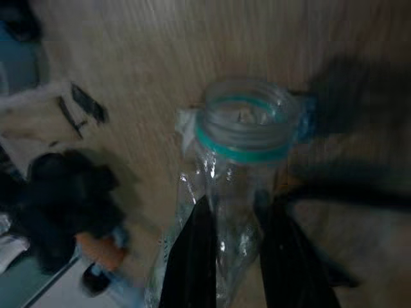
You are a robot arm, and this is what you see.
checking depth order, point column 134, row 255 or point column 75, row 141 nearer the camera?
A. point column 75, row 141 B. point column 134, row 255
A. point column 75, row 141
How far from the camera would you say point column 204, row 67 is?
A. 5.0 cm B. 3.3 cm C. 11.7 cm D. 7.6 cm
C. 11.7 cm
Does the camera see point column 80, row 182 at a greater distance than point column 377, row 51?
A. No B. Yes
B. Yes
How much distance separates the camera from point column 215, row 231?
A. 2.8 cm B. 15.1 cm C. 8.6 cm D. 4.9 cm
C. 8.6 cm
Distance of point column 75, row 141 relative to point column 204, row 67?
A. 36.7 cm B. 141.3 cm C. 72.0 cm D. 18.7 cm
D. 18.7 cm
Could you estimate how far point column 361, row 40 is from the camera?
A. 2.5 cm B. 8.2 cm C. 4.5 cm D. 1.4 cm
B. 8.2 cm
